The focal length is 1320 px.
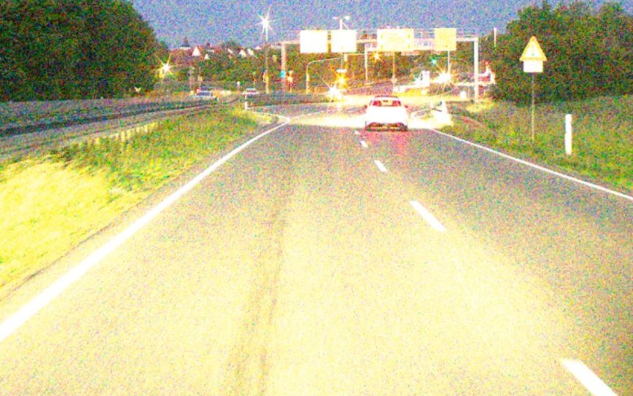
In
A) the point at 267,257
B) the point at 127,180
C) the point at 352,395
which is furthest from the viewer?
the point at 127,180

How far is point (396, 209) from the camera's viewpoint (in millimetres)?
17778

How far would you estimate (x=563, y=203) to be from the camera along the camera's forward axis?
63.2ft

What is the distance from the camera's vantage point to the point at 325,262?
1230 cm

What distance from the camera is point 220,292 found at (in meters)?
10.4

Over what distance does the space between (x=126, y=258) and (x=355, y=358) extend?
15.9ft

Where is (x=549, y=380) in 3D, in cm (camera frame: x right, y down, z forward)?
(129, 95, 737)

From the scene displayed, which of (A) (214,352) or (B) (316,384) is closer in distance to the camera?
(B) (316,384)

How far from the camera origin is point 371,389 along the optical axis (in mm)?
7028

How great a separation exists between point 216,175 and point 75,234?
10.6 metres

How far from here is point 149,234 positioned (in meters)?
14.5

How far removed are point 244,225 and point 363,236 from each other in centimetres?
166

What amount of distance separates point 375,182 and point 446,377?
16185 millimetres

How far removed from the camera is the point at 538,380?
7.38m

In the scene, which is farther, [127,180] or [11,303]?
[127,180]

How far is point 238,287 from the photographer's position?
1067 cm

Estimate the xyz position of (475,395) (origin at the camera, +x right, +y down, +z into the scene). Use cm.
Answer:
(83, 97, 692)

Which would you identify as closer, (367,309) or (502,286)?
(367,309)

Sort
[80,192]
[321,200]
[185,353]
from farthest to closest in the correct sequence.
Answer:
[321,200]
[80,192]
[185,353]

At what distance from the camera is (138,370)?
7.46 metres

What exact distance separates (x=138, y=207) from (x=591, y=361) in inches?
431

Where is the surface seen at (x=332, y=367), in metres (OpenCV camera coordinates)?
(0.09, 0.92, 7.60)

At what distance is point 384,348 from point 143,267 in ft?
14.0
